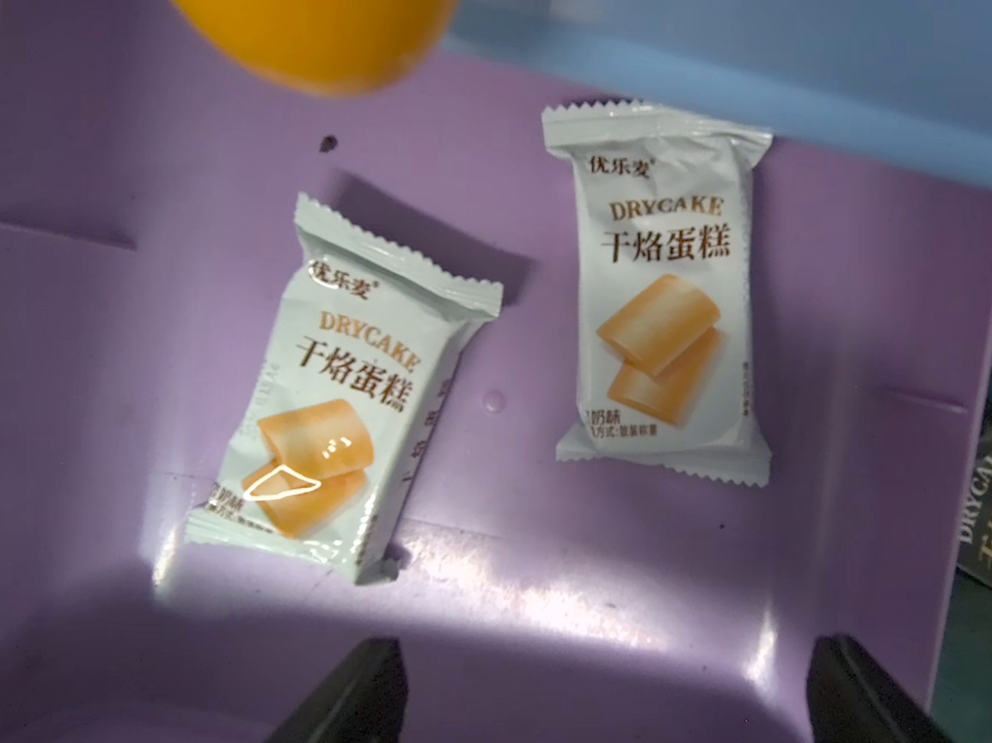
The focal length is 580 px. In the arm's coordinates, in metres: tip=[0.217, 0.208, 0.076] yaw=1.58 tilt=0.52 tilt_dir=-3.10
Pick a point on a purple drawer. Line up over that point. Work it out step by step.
Purple drawer: pixel (607, 605)
Where the gripper would land: (602, 566)
Gap right in the picture ≈ 0.001 m
Gap up in the picture ≈ -0.010 m
Picture right, in the arm's axes = (cos(yaw), sin(yaw)) = (cos(1.58), sin(1.58)) = (-0.009, 1.000)
Picture up, in the arm's axes = (-sin(yaw), cos(yaw)) = (-1.000, -0.009)
Move = gap right * picture right + gap up * picture up = 0.001 * (-0.009, 1.000) + (-0.010) * (-1.000, -0.009) = (0.010, 0.001) m
Target = tip + move = (0.217, 0.208) + (0.010, 0.001) = (0.227, 0.209) m
Length of the move = sqrt(0.010^2 + 0.001^2) = 0.010 m
Lined up to begin with (within 0.02 m)? 0.010 < 0.02, so yes
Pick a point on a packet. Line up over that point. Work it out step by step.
Packet: pixel (378, 319)
Where the gripper would land: (602, 566)
Gap right in the picture ≈ -0.057 m
Gap up in the picture ≈ 0.062 m
Picture right, in the arm's axes = (cos(yaw), sin(yaw)) = (cos(1.58), sin(1.58)) = (-0.009, 1.000)
Picture up, in the arm's axes = (-sin(yaw), cos(yaw)) = (-1.000, -0.009)
Move = gap right * picture right + gap up * picture up = -0.057 * (-0.009, 1.000) + 0.062 * (-1.000, -0.009) = (-0.061, -0.058) m
Target = tip + move = (0.217, 0.208) + (-0.061, -0.058) = (0.156, 0.150) m
Length of the move = sqrt((-0.061)^2 + (-0.058)^2) = 0.084 m
Lined up to begin with (within 0.02 m)? 0.084 >= 0.02, so no
